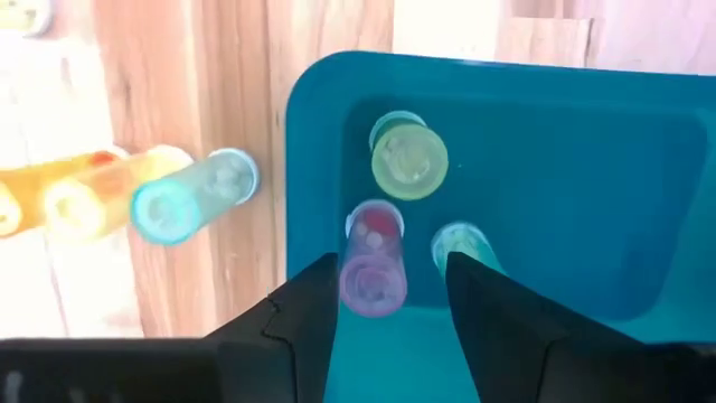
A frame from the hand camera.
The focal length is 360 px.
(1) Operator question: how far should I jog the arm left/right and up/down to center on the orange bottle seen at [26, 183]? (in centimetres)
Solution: 12.5 left, then 1.9 up
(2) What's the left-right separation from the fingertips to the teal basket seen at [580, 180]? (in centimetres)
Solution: 9.1 right
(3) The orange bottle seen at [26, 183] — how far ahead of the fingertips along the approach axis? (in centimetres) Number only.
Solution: 2.2
